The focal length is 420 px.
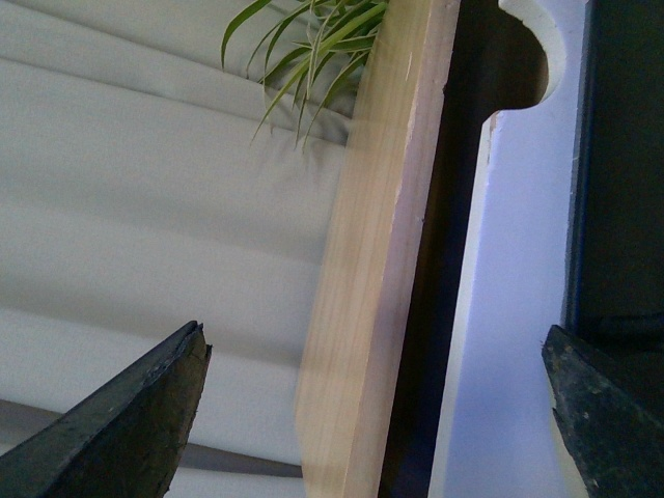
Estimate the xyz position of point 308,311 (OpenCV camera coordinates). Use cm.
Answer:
(-2.4, 6.0, 43.7)

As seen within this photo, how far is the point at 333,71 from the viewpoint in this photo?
0.429 m

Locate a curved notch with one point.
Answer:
[527,67]

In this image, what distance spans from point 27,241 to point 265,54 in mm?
298

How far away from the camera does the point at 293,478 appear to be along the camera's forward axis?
0.393 m

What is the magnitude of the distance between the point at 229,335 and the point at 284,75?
0.891ft

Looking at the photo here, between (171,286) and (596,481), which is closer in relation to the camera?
(596,481)

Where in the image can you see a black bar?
[623,156]

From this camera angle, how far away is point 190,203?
0.423m

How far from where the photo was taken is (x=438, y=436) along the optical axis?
9.6 centimetres

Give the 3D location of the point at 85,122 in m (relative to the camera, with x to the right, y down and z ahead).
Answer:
(-0.242, -0.130, 0.403)

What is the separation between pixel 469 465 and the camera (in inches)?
3.68

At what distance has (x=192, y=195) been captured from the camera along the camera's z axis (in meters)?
0.423

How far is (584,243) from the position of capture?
100 millimetres

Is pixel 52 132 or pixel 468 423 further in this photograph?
pixel 52 132

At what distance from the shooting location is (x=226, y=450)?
387 millimetres

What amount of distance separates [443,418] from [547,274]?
4.3 centimetres

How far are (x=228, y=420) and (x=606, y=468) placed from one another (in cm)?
36.5

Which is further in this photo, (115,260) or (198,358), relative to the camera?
(115,260)
